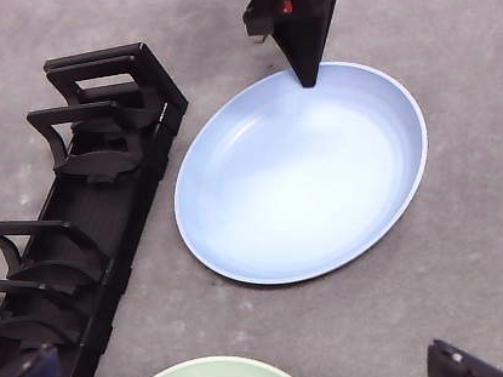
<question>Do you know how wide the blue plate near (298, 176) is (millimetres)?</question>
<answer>196 mm</answer>
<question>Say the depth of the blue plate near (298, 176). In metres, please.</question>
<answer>0.433 m</answer>
